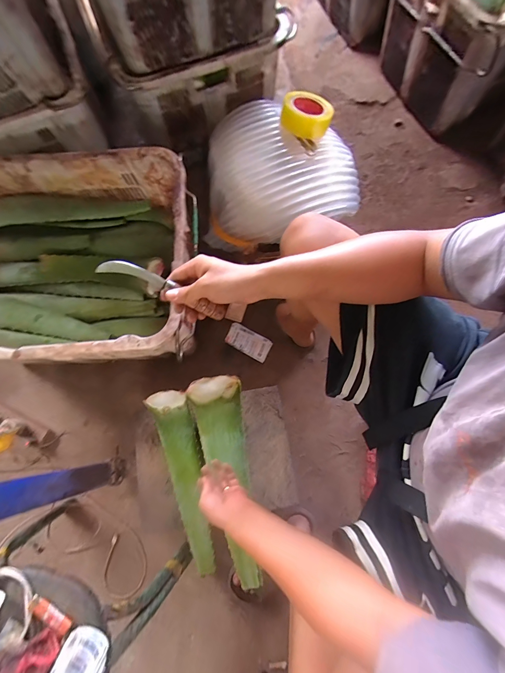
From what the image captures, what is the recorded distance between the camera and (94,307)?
0.807m

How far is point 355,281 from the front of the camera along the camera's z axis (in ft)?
1.314

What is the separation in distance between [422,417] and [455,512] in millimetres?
140

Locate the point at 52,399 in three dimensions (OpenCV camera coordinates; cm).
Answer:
(-63.1, 19.8, 94.8)

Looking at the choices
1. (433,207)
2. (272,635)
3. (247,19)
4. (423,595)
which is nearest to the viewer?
(423,595)

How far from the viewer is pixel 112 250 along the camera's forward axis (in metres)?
0.782

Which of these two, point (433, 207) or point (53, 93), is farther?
point (433, 207)

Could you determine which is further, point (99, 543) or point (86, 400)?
point (86, 400)

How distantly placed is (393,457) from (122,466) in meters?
0.716

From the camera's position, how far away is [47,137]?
0.829m

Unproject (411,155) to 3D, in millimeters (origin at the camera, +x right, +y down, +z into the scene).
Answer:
(629, -716, 1187)

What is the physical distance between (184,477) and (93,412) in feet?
1.289

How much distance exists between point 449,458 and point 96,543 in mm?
930

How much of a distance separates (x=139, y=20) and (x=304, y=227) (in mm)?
657

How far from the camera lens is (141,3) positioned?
63.8 cm

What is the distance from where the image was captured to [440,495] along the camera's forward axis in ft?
1.137

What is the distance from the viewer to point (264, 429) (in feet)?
2.633

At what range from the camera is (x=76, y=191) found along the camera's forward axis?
2.621 ft

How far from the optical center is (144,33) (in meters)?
0.691

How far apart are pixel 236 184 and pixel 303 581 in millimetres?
786

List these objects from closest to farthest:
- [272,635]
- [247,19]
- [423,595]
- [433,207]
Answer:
1. [423,595]
2. [247,19]
3. [272,635]
4. [433,207]

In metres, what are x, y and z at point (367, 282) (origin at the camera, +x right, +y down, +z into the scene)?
(0.152, -0.072, 0.398)

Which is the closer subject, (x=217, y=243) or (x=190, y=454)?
(x=190, y=454)
